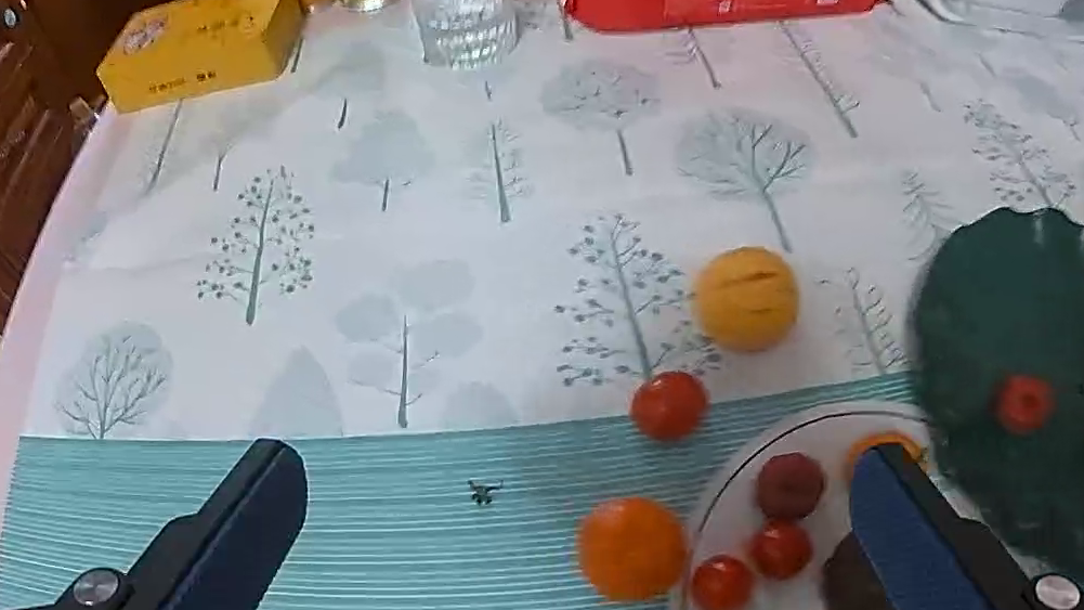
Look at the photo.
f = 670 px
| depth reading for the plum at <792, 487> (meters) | 0.273 |
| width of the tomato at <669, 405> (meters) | 0.037 |
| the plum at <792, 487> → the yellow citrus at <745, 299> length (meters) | 0.091 |
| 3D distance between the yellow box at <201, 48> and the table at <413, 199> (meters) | 0.258 |
